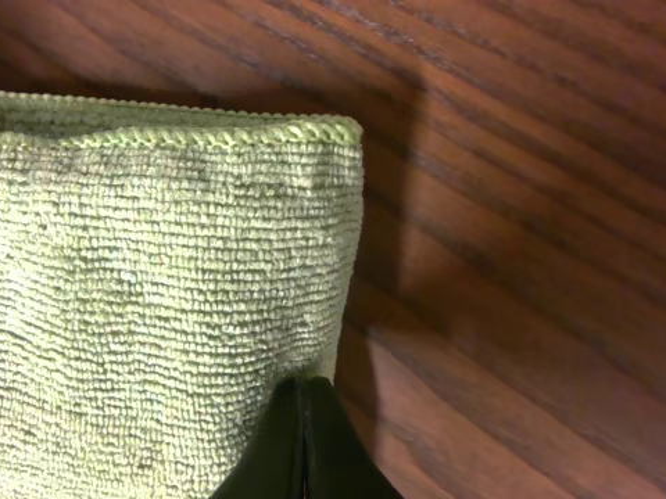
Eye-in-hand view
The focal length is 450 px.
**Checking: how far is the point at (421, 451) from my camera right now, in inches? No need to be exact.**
~5 inches

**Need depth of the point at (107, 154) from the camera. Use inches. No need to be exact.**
~3 inches

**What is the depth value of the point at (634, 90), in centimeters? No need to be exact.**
~9 centimeters

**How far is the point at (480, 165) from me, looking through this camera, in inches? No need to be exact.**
~4 inches

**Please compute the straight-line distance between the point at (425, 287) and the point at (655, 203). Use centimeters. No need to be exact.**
~5 centimeters

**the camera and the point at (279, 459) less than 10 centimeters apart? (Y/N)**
Y

